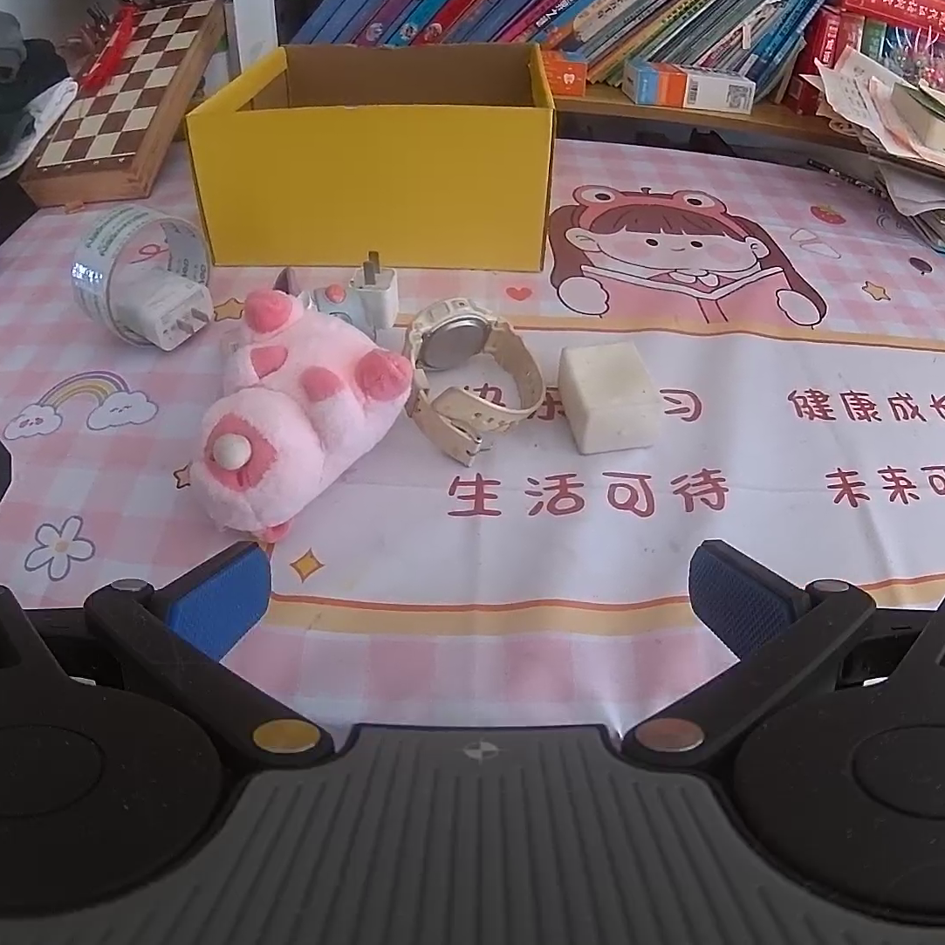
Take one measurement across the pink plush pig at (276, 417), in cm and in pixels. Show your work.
Actual size ~ 6.6 cm
Edge pixels: (222, 398), (368, 450)
Apparent size = sqrt((368 - 222)**2 + (450 - 398)**2) = 155 px
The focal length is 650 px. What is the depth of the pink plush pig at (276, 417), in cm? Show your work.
Depth = focal length * actual size / apparent size = 650 * 6.6 / 155 = 27.7 cm
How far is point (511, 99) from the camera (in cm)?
55.7
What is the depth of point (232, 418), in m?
0.249
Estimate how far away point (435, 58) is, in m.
0.534
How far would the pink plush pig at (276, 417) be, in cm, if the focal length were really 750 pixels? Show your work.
Depth = focal length * actual size / apparent size = 750 * 6.6 / 155 = 31.9 cm
